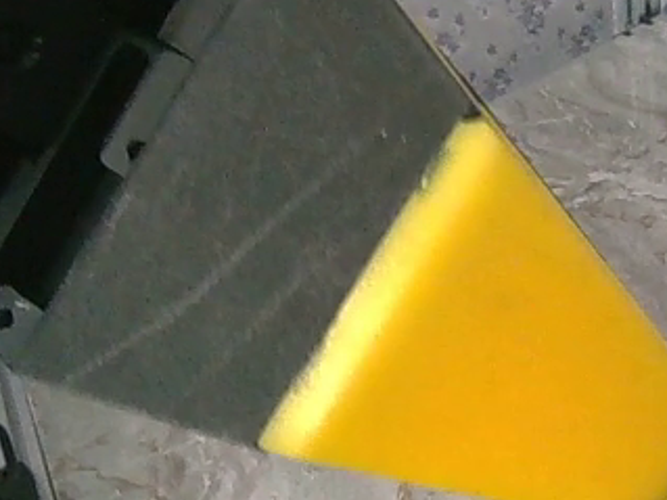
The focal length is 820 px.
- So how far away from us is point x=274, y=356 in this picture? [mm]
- Somewhere near 74 mm.
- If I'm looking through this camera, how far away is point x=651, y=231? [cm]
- 61.2 cm.
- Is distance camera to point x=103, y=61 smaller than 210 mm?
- Yes
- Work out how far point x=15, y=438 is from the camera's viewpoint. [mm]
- Somewhere near 638 mm.
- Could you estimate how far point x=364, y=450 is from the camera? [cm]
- That's 7.0 cm.
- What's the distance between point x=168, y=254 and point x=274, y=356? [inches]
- Close to 0.6 in.
